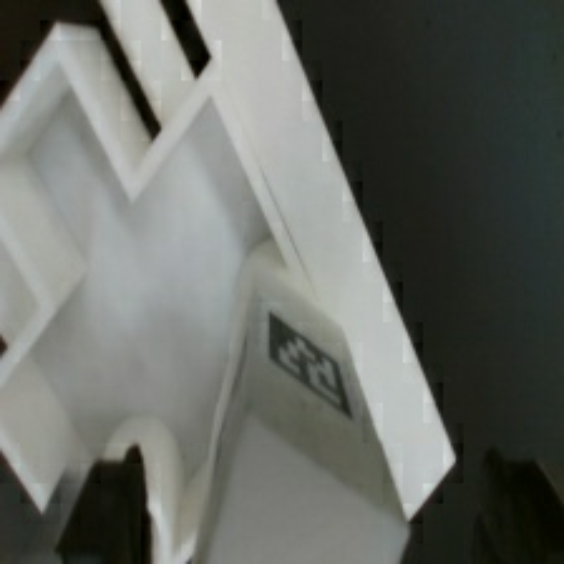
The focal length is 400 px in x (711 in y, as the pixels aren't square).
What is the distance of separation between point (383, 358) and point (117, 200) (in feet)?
0.334

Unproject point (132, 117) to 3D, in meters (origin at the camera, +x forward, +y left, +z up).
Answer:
(0.140, 0.054, 0.032)

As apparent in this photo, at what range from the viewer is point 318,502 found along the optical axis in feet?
0.216

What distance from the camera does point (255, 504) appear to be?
6.5 centimetres

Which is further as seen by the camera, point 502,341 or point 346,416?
point 502,341

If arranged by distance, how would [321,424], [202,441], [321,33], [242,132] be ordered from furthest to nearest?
1. [202,441]
2. [321,33]
3. [242,132]
4. [321,424]

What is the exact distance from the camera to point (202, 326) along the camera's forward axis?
0.158m

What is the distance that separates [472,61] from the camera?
5.89 inches

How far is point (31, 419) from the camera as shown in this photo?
0.145 meters

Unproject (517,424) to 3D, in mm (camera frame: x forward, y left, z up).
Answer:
(176, -102, -37)

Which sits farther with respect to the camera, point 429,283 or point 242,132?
point 429,283

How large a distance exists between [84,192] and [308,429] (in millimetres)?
114

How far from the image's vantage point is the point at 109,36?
0.462 ft

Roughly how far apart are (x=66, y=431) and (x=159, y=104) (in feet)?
0.275

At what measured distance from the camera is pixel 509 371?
172 millimetres

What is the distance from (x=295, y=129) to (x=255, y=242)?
0.132ft

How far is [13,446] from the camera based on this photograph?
134 millimetres

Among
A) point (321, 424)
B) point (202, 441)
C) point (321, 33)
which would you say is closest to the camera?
point (321, 424)

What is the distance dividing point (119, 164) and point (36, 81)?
0.026m

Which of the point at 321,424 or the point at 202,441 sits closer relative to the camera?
the point at 321,424

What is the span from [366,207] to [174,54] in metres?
0.077

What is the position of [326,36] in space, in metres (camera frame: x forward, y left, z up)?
(0.144, -0.014, 0.049)

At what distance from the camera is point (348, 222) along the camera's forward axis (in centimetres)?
12.6
